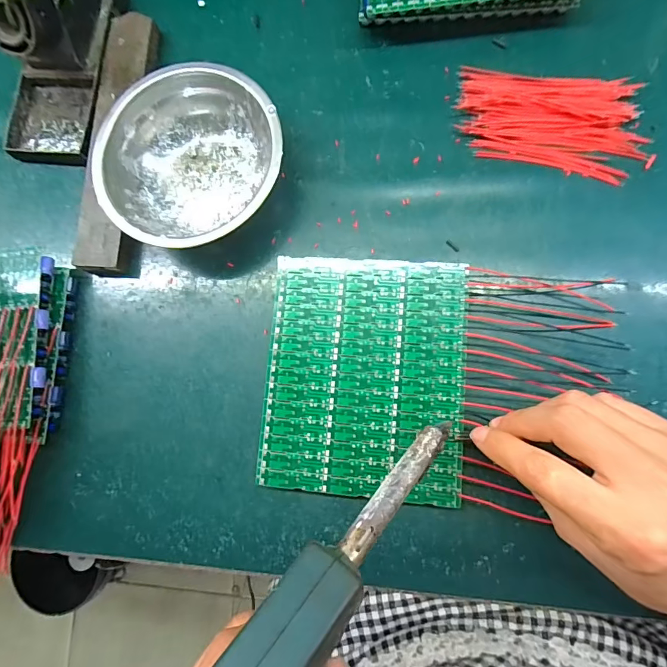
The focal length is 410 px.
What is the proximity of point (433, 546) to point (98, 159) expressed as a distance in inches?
13.22

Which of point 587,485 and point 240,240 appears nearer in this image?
point 587,485

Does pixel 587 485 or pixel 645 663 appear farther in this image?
pixel 645 663

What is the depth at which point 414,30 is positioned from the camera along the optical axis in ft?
0.996

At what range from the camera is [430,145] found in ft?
0.952

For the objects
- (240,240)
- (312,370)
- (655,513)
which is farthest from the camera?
(240,240)

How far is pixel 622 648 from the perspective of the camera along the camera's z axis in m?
0.274

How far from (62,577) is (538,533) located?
0.960 metres

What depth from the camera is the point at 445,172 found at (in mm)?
286

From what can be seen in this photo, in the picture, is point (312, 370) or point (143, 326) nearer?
point (312, 370)

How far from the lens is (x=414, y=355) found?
25.9 cm

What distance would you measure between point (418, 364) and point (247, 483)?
0.456ft

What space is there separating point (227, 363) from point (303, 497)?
0.343 feet

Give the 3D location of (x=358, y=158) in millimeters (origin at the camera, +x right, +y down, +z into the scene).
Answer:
(18, -127, 296)

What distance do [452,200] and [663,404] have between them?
0.184 m

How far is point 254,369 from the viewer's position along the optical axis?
0.283 metres

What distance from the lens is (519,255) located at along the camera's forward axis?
0.900ft

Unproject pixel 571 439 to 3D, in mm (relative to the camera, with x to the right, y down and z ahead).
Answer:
(112, 50, 192)

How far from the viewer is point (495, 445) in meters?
0.218

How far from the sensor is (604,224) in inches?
10.61

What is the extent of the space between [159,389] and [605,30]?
15.96 inches

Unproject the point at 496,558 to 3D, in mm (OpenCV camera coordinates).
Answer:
(99, 137, 247)

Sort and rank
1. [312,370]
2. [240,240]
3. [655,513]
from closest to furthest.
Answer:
[655,513]
[312,370]
[240,240]
